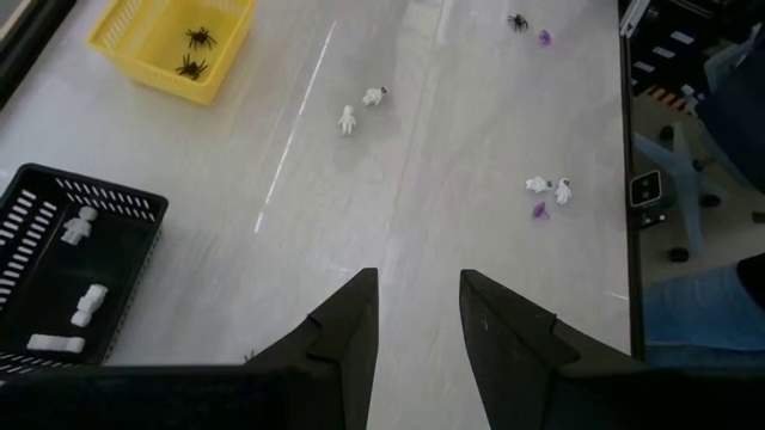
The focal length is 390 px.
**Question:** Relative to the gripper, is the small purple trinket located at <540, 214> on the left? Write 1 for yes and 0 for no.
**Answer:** 0

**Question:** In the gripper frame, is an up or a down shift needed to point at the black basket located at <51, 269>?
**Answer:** Down.

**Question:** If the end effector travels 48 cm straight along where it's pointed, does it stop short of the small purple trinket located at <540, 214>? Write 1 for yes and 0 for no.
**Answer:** 0

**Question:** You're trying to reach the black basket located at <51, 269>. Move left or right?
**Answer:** left

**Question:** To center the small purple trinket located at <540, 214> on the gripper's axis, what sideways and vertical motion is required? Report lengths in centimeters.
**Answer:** 18 cm to the right and 11 cm down.

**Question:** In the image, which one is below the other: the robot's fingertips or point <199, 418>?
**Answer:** Point <199, 418>.

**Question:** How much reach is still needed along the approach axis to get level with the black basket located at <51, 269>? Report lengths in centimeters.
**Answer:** Approximately 20 cm.

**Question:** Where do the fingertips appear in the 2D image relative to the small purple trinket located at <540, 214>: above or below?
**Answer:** Below.

